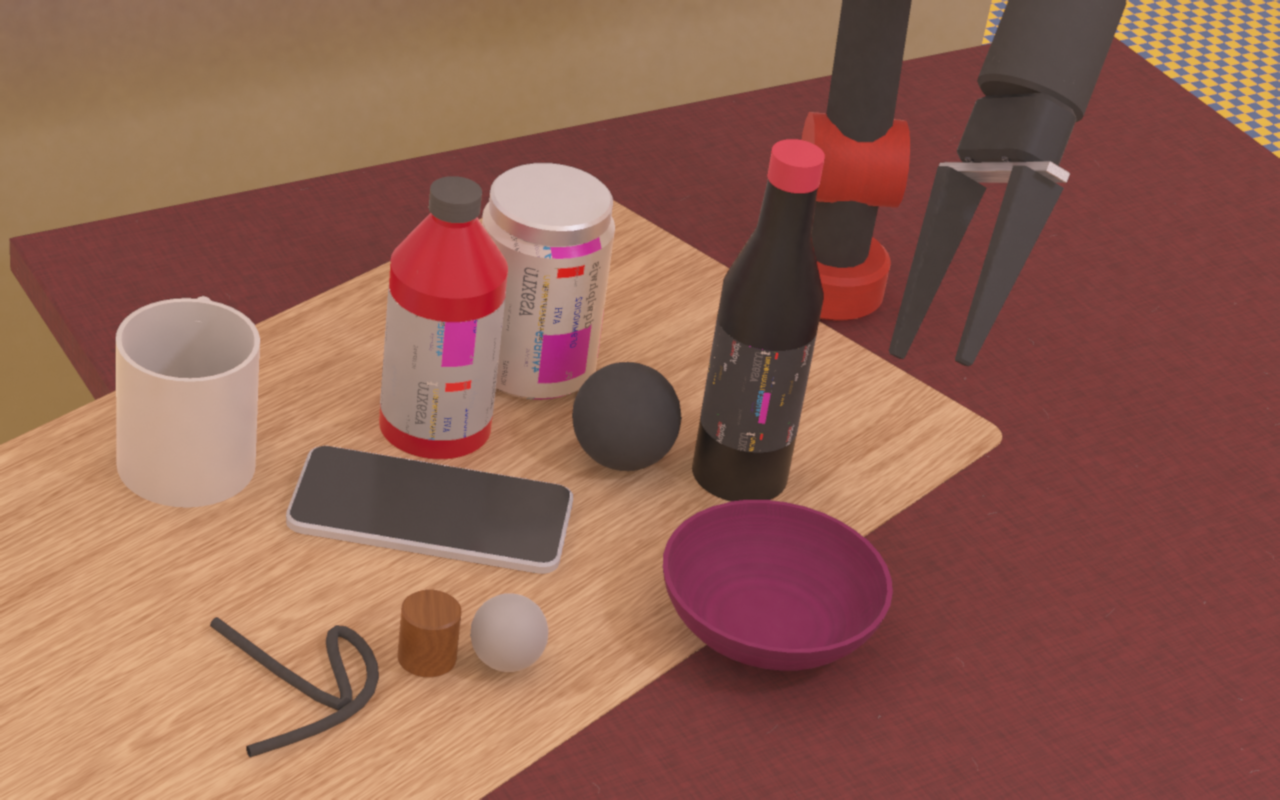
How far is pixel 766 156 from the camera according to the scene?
1.85 m

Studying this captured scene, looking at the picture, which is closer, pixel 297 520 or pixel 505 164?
pixel 297 520

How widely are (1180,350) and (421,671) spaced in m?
0.63

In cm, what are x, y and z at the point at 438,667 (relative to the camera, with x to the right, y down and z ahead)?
(-11.0, 14.6, 135.5)

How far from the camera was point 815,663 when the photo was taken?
136.6 cm

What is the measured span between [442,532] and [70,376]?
0.59 meters

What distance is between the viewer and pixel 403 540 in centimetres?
143.7

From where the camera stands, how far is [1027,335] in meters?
1.70

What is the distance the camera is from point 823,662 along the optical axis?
1.37 m

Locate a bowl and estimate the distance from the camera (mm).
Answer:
[776, 583], 1451 mm

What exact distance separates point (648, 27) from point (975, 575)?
706 millimetres

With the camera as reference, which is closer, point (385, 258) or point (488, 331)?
point (488, 331)

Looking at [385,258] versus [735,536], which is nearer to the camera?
[735,536]

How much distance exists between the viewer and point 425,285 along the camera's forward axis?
1443mm

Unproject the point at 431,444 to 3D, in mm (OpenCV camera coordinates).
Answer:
(-126, 27, 1506)

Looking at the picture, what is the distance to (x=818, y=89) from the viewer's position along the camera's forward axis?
194.2 centimetres

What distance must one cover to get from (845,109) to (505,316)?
0.27 m

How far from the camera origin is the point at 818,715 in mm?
1374
